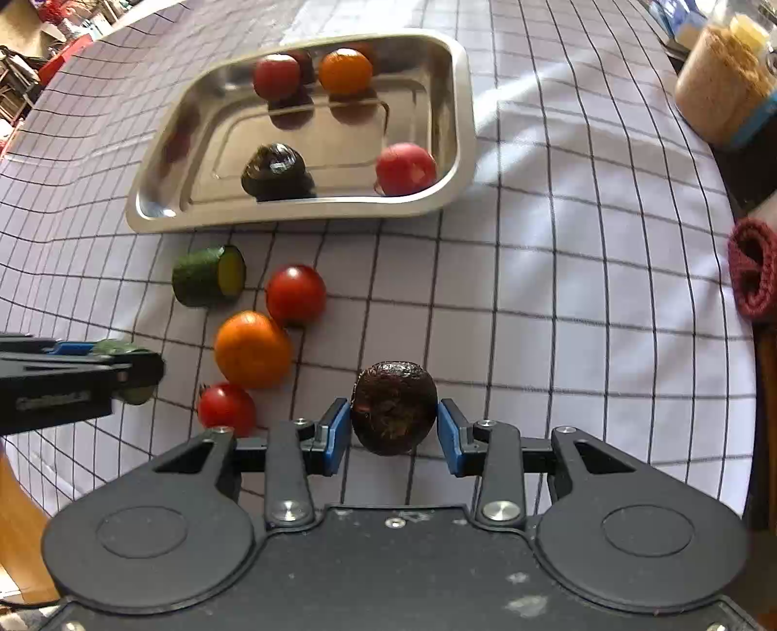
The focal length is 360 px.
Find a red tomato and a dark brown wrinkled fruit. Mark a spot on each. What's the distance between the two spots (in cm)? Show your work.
Red tomato: pixel (295, 290), depth ≈ 18.3 cm
Dark brown wrinkled fruit: pixel (395, 395), depth ≈ 14.0 cm
Gap across the image ≈ 6.9 cm
Depth gap = 18.3 - 14.0 = 4.3 cm
Total distance = √(gap across the image² + depth gap²) = √(6.9² + 4.3²) = 8.1 cm
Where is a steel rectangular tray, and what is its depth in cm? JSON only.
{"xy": [187, 178], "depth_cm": 24.9}
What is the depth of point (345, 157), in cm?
23.5
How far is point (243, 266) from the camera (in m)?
0.21
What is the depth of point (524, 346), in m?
0.19
